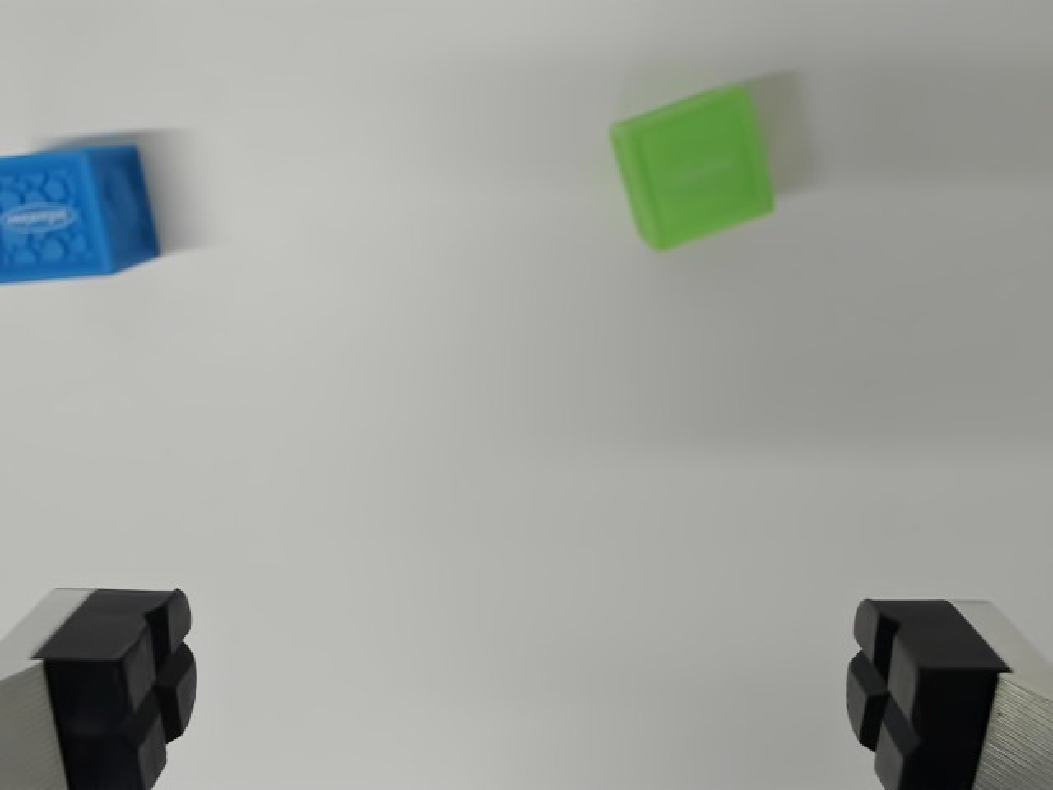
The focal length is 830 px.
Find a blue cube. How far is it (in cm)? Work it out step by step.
Pixel: (74, 206)
Opposite edges: (71, 151), (80, 275)
Apparent size = √((80 - 71)² + (275 - 151)²) = 124 px
Actual size ≈ 5.1 cm
Depth = focal length × actual size / apparent size = 830 × 5.1 / 124 = 34.1 cm
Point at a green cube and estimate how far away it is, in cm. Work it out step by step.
Pixel: (693, 163)
Opposite edges: (674, 104), (717, 231)
Apparent size = √((717 - 674)² + (231 - 104)²) = 134 px
Actual size ≈ 5.5 cm
Depth = focal length × actual size / apparent size = 830 × 5.5 / 134 = 34.1 cm
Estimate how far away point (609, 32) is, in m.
0.382
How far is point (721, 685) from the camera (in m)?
0.487
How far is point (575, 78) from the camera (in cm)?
38.8
